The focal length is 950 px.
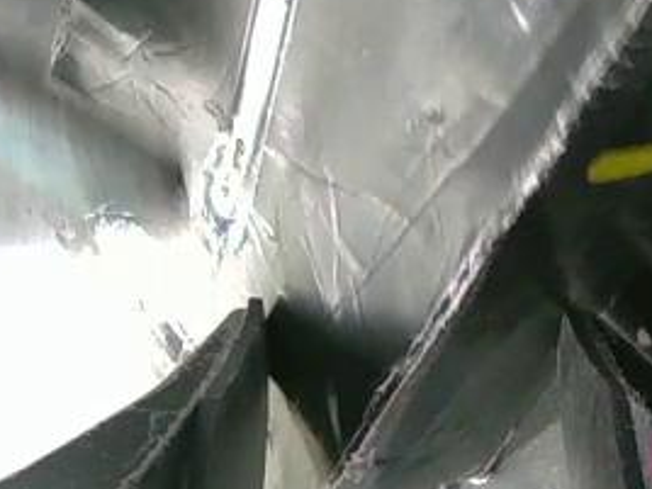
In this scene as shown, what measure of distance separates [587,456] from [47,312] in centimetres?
27.1

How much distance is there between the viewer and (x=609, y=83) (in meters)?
0.087

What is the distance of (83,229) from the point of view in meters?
0.142

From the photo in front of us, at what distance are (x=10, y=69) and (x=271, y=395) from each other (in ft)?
0.184

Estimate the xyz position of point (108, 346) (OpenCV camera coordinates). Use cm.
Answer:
(-7.0, 3.3, 32.2)

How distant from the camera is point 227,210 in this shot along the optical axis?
5.81 inches

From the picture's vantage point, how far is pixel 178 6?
5.63 inches

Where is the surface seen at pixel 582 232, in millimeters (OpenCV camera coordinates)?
(31, -1, 111)

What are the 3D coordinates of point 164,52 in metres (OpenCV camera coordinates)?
(-0.025, -0.030, 0.150)

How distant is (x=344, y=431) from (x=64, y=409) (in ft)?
0.844

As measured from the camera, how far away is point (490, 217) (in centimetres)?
10.2

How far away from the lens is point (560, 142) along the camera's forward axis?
0.092 m

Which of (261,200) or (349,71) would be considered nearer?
(349,71)

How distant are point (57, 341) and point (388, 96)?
0.888ft

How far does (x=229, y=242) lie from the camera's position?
15.0 cm

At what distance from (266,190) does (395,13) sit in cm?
4.0

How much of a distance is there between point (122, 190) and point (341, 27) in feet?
0.137

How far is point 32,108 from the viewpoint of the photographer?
13.0 centimetres

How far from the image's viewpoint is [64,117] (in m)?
0.132
